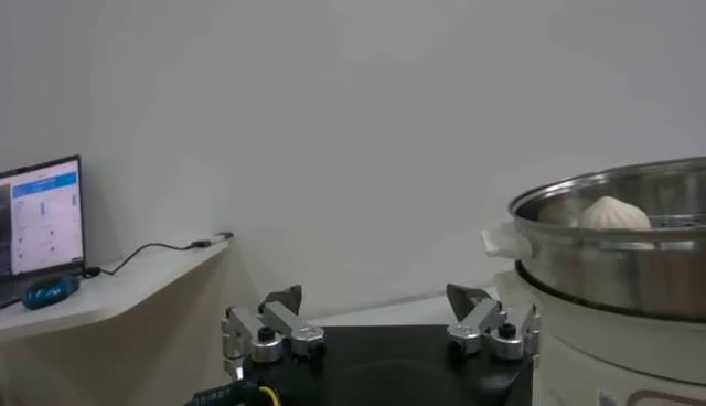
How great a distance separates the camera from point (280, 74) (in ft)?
2.30

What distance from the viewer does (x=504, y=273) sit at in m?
0.44

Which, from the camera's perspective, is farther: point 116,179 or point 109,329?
point 109,329

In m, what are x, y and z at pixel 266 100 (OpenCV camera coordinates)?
(-0.177, -0.207, 0.710)

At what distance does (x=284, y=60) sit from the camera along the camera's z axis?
69.5cm

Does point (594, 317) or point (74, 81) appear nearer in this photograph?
point (594, 317)

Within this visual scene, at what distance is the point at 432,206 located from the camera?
0.72m

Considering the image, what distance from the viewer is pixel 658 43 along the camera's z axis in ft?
2.08

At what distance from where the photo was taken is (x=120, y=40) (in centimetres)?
71.4

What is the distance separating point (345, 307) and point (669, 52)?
0.77 metres

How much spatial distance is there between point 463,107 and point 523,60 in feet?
0.44

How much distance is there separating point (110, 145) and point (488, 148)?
76.9cm

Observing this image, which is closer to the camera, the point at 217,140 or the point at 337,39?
the point at 337,39

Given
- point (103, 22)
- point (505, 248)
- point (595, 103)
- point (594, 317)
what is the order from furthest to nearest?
point (103, 22) > point (595, 103) > point (505, 248) > point (594, 317)

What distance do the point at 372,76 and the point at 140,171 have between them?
1.700 ft

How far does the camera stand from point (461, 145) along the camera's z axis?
0.69m

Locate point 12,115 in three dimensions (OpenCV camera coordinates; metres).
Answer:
(-0.726, -0.192, 0.759)

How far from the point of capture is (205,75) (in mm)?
712

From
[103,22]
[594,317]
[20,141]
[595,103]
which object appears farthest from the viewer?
[20,141]

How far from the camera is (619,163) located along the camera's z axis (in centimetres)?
67.3

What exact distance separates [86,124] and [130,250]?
11.04 inches

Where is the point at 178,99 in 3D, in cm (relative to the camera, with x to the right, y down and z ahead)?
(-35.9, -21.4, 72.5)

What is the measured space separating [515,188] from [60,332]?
1062 mm
